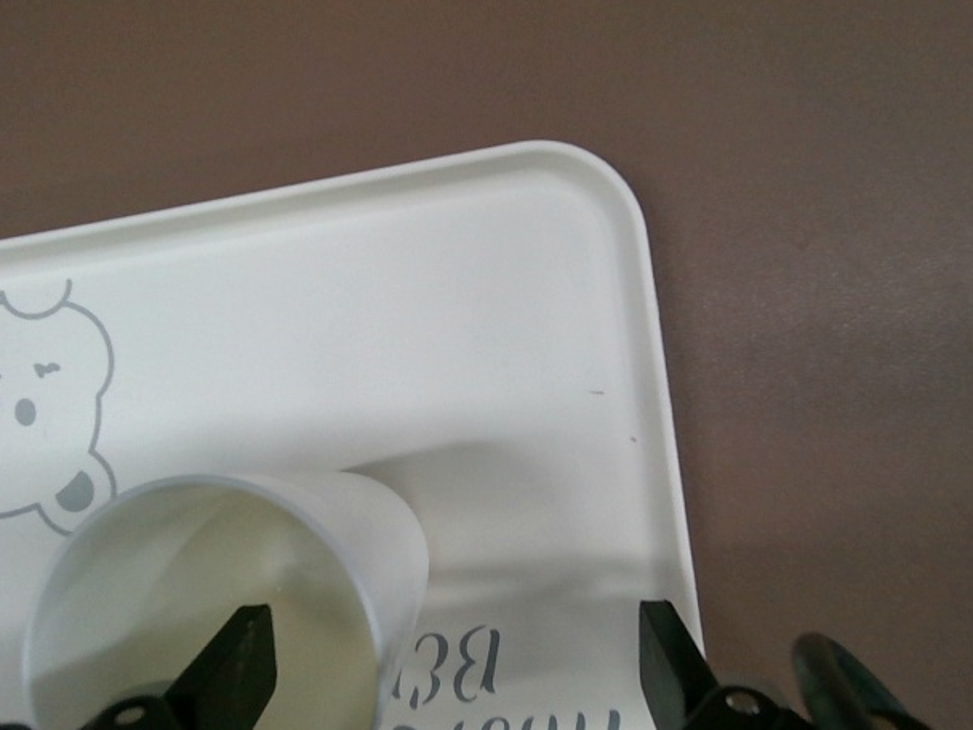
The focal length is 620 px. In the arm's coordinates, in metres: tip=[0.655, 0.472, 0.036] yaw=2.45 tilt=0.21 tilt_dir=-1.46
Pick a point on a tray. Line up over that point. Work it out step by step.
Tray: pixel (434, 327)
Spot straight below the gripper: (479, 574)
Error right in the picture ≈ -0.013 m
Error up in the picture ≈ 0.080 m
Picture right, in the arm's axes = (cos(yaw), sin(yaw)) = (cos(2.45), sin(2.45)) = (-0.770, 0.638)
Picture up, in the arm's axes = (-sin(yaw), cos(yaw)) = (-0.638, -0.770)
Move = error right × picture right + error up × picture up = -0.013 × (-0.770, 0.638) + 0.080 × (-0.638, -0.770) = (-0.041, -0.070) m
Target = tip + move = (0.655, 0.472) + (-0.041, -0.070) = (0.614, 0.402) m
Length of the move = √((-0.041)² + (-0.070)²) = 0.081 m
Lined up before the move (within 0.02 m)? 0.081 ≥ 0.02, so no
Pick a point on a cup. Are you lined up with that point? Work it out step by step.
Cup: pixel (157, 569)
Spot straight below the gripper: (479, 574)
Error right in the picture ≈ -0.082 m
Error up in the picture ≈ 0.011 m
Picture right, in the arm's axes = (cos(yaw), sin(yaw)) = (cos(2.45), sin(2.45)) = (-0.770, 0.638)
Picture up, in the arm's axes = (-sin(yaw), cos(yaw)) = (-0.638, -0.770)
Move = error right × picture right + error up × picture up = -0.082 × (-0.770, 0.638) + 0.011 × (-0.638, -0.770) = (0.056, -0.061) m
Target = tip + move = (0.655, 0.472) + (0.056, -0.061) = (0.711, 0.411) m
Length of the move = √(0.056² + (-0.061)²) = 0.083 m
Lined up (within 0.02 m)? 0.083 ≥ 0.02, so no
